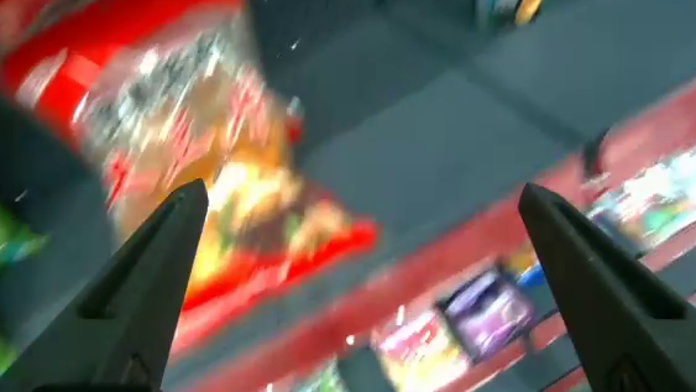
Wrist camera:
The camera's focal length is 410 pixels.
**Question:** Figure out whether the point at [519, 137] or the point at [198, 318] is nearer the camera.
**Answer:** The point at [198, 318]

**Question:** How far off is the point at [288, 45] from whoever took this picture?
**Answer:** Approximately 0.457 meters

**Question:** I need to know if the point at [186, 58] is closer than 0.12 meters to the camera. Return a boolean.
**Answer:** False

**Question:** Could you figure out which of the point at [62, 361] and the point at [343, 55] is farther away?
**Answer:** The point at [343, 55]

